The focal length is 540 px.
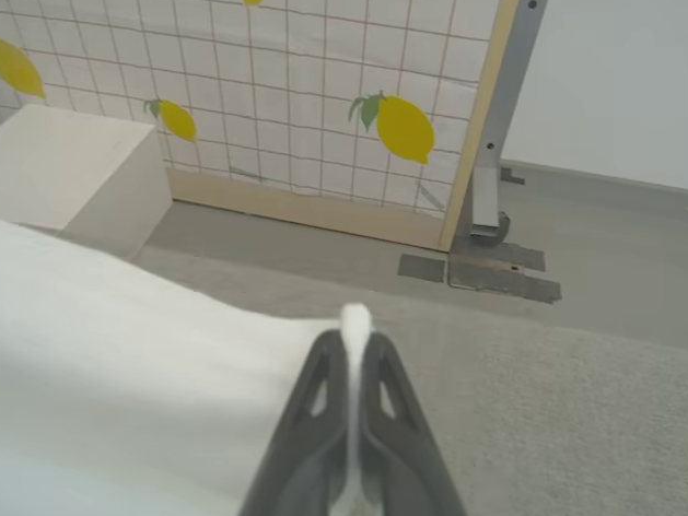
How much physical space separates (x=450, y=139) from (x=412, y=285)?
0.22 metres

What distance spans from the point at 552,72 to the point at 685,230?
0.39 m

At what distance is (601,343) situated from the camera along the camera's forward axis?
1.032 feet

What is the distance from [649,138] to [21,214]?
2.961 feet

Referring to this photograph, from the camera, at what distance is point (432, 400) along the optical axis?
26.0 centimetres

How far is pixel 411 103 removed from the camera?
0.72 meters

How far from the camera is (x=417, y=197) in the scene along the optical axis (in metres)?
0.81

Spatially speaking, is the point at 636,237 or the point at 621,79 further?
the point at 636,237

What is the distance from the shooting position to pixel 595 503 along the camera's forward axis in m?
0.23

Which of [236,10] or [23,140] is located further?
[23,140]

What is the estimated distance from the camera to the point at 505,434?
0.817 feet

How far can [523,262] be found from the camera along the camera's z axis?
86.8 centimetres

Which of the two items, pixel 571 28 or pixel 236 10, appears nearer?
pixel 236 10

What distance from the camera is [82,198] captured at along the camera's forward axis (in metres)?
0.70

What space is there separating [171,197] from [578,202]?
720 mm

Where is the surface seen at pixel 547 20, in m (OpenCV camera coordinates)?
(0.283, -0.329, 0.773)

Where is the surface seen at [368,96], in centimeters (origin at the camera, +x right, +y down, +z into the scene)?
(3.2, -21.1, 72.5)
